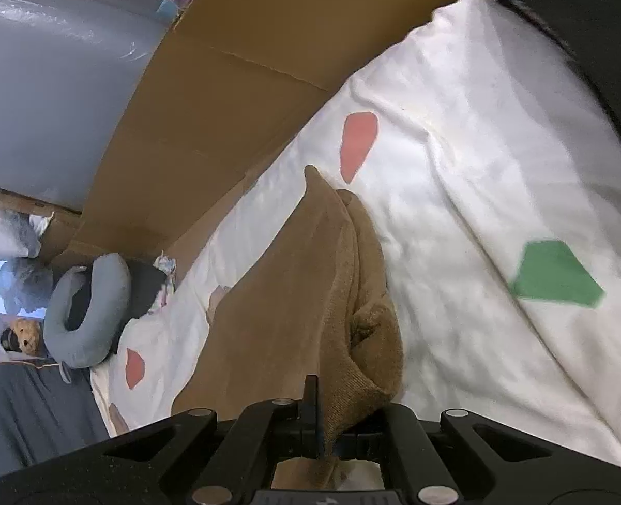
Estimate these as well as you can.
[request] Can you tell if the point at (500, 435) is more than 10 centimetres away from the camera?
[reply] nope
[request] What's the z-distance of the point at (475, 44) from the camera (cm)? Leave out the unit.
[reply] 25.5
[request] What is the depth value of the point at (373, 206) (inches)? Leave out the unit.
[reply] 12.7
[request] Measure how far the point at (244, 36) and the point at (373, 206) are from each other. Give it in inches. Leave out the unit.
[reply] 8.5
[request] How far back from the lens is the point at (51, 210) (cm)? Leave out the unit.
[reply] 69.7
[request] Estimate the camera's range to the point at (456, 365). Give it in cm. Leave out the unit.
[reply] 22.2
